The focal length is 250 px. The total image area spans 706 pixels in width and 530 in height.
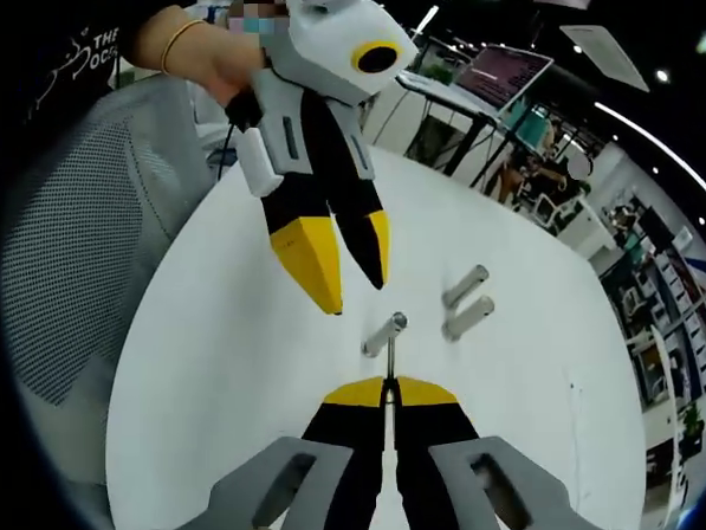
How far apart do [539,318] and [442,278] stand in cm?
21.3

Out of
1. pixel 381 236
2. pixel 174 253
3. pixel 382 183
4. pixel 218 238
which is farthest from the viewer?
pixel 382 183

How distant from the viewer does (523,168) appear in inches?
65.40

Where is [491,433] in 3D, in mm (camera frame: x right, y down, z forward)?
(141, 180, 189)

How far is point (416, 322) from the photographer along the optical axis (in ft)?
0.83

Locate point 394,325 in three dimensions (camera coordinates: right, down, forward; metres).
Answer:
(0.029, 0.043, 0.172)

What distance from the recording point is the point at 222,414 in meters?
0.14

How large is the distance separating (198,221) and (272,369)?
0.592 feet

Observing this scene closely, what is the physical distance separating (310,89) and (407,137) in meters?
1.96

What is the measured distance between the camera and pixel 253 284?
22.2 cm

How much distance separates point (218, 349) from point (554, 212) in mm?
2562

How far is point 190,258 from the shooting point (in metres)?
0.21

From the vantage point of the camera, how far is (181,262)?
205 mm

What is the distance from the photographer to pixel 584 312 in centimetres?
41.7

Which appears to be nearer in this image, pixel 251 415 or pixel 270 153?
pixel 270 153

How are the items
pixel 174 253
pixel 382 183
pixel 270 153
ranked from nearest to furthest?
pixel 270 153 → pixel 174 253 → pixel 382 183

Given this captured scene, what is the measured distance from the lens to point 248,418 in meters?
0.15

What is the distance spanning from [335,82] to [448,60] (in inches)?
200.62

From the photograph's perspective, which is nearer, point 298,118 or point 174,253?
point 298,118

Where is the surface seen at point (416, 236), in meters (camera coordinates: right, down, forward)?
(0.090, -0.041, 0.345)

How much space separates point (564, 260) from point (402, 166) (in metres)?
0.56

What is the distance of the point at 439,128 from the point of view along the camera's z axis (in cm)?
185.1

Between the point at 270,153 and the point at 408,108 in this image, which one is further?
the point at 408,108
